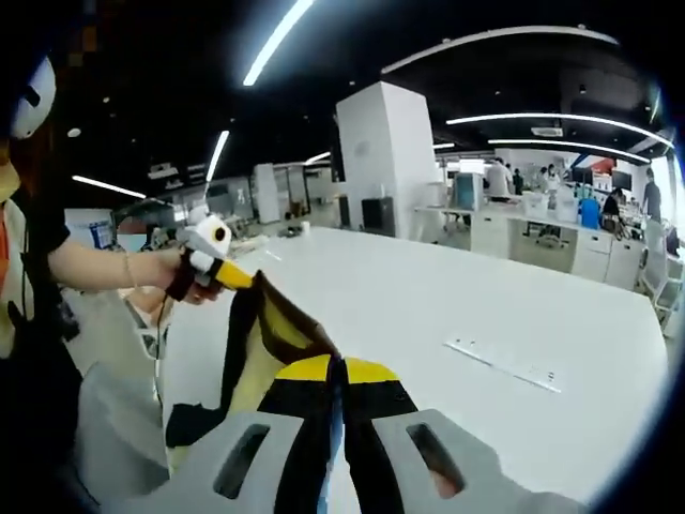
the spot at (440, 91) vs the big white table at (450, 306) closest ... The big white table at (450, 306)
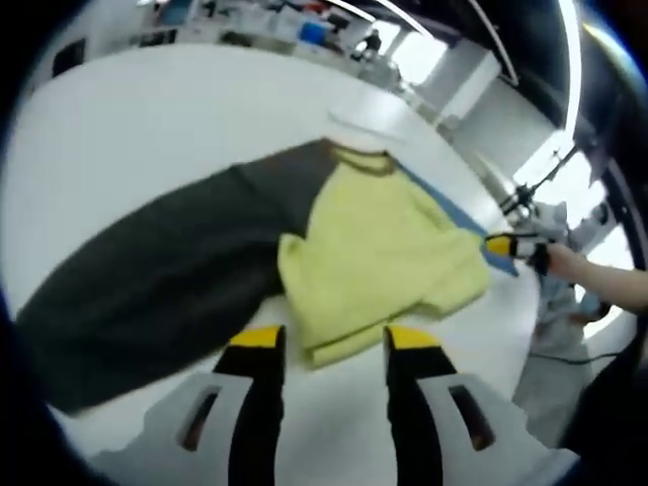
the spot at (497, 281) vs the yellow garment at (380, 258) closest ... The yellow garment at (380, 258)
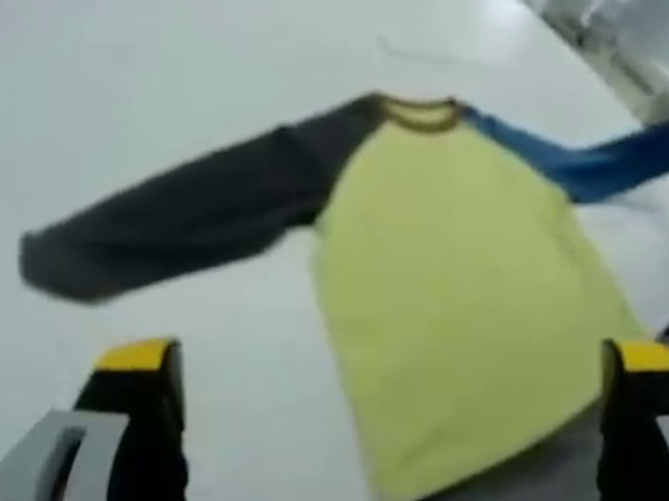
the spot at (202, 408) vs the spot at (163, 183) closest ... The spot at (202, 408)
